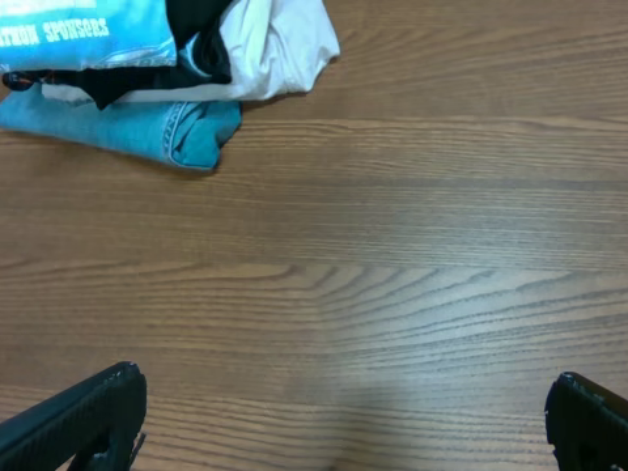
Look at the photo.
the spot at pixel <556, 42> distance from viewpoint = 441 millimeters.
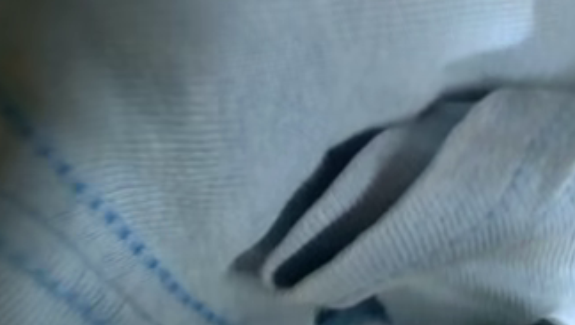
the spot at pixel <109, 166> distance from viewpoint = 72 millimeters.
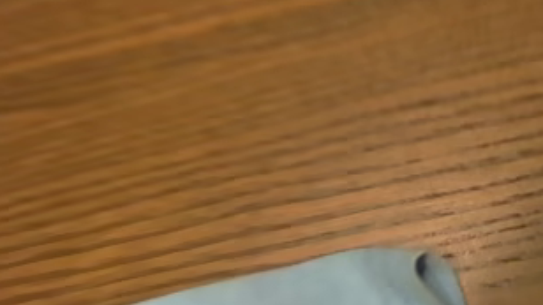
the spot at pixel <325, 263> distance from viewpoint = 135 millimeters.
